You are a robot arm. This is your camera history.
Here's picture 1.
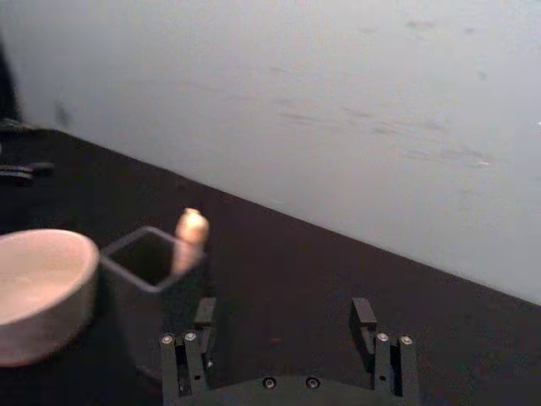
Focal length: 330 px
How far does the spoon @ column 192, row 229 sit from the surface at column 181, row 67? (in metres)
About 0.417 m

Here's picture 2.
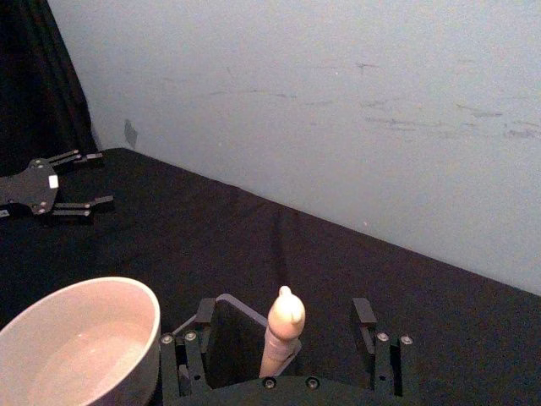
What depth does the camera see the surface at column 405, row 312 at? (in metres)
About 0.338 m

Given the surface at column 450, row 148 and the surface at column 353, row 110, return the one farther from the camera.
The surface at column 353, row 110

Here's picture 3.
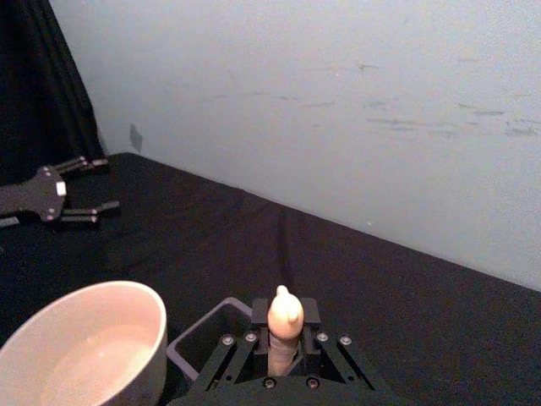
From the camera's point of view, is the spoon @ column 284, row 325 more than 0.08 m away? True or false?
True

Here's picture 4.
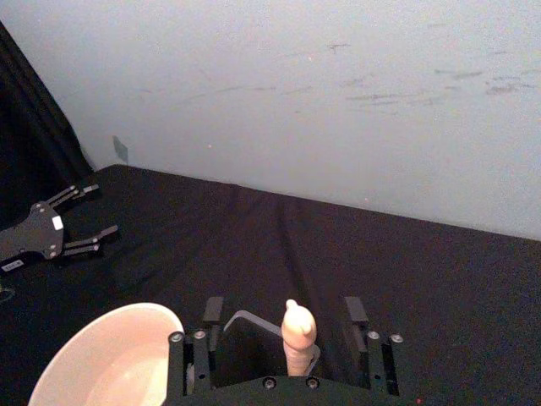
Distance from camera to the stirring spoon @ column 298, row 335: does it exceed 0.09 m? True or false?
True

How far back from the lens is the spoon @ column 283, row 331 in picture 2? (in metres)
About 0.153 m

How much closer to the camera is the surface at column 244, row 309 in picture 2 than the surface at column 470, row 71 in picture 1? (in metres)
0.145 m

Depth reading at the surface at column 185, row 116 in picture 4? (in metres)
About 0.591 m

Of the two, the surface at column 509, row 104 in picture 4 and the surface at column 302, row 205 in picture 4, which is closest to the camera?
The surface at column 509, row 104 in picture 4

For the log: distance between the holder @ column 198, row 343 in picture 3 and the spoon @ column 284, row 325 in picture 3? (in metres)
About 0.084 m

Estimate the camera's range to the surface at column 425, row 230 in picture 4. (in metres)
About 0.404 m

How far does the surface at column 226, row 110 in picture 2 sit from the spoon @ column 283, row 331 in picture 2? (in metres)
About 0.458 m

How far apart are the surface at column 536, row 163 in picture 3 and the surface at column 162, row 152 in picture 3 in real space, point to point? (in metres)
About 0.676 m

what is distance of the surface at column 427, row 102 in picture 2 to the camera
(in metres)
About 0.342 m

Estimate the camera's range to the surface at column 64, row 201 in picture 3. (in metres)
About 0.364 m

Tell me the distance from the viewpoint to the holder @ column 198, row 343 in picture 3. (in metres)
About 0.200 m

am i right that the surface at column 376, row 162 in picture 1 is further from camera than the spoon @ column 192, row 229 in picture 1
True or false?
True

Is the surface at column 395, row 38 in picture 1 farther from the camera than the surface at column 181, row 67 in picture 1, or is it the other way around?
The surface at column 181, row 67 in picture 1

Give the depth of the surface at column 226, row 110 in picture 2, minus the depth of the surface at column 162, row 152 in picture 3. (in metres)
-0.211 m

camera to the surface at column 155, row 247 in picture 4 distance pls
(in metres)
About 0.520 m

